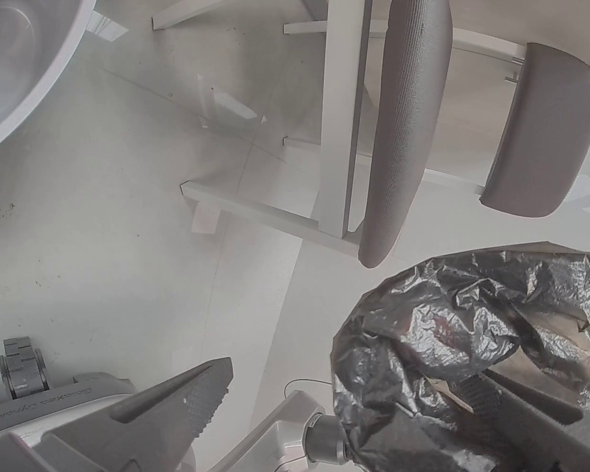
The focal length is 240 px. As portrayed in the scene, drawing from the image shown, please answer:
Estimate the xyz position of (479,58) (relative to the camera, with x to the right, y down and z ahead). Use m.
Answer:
(0.434, -0.458, 0.416)

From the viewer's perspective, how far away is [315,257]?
1053 mm

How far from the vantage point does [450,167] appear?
790 millimetres

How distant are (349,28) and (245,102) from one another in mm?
450

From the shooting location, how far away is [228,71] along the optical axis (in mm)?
505

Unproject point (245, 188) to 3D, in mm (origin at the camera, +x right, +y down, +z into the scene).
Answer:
(-143, -134, 695)

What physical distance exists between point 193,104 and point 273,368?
1.158m

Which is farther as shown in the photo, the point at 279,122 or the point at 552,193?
the point at 279,122

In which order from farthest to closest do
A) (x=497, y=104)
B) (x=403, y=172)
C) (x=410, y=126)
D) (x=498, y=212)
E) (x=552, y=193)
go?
(x=498, y=212) > (x=497, y=104) > (x=552, y=193) > (x=403, y=172) > (x=410, y=126)

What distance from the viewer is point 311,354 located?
1.054 metres

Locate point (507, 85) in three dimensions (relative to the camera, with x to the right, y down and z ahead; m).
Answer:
(0.546, -0.421, 0.435)

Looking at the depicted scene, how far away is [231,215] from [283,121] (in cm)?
32.8

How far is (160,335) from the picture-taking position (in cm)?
58.7

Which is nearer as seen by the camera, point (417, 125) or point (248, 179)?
point (417, 125)

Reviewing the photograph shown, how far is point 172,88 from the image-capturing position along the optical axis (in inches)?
16.54

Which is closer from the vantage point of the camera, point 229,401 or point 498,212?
point 498,212

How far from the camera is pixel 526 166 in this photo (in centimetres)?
36.9

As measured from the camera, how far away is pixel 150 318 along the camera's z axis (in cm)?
55.0

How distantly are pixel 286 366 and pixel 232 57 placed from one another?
1.220m

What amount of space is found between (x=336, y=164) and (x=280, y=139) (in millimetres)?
521

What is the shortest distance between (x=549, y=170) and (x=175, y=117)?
0.797 m

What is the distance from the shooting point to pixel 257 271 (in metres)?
0.881

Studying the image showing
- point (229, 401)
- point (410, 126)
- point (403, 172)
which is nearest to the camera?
point (410, 126)
